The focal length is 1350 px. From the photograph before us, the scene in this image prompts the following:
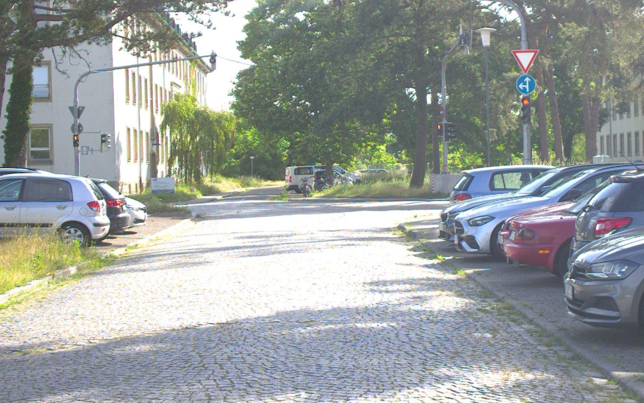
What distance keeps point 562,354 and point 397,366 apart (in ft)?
5.67

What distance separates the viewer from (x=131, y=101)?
3022 inches

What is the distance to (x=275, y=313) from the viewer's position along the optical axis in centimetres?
1427

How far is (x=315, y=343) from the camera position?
1168cm

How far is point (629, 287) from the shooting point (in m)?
11.2

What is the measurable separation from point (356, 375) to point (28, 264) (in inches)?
441

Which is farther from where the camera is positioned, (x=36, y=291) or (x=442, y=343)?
(x=36, y=291)

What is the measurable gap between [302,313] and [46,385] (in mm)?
4809

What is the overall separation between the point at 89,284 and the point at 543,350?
29.2 feet

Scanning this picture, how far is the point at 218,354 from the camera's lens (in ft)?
36.2

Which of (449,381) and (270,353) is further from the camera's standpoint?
(270,353)

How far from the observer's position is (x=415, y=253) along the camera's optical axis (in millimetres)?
24689

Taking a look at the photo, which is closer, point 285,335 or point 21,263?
point 285,335

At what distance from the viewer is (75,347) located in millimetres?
11945

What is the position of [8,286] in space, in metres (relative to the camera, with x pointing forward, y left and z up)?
(17.31, 4.00, -1.08)

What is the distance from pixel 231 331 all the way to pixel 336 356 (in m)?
1.95

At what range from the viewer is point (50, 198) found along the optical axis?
25.9 metres

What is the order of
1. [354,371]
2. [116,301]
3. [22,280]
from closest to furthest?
[354,371]
[116,301]
[22,280]

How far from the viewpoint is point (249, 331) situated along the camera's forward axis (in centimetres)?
1263

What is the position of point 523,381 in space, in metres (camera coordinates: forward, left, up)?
(9.81, -1.46, -1.30)

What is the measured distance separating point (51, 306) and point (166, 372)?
250 inches

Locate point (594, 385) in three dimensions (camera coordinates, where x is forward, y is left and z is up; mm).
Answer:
(9899, -1987, -1338)

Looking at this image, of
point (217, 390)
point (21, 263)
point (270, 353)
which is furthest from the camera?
point (21, 263)
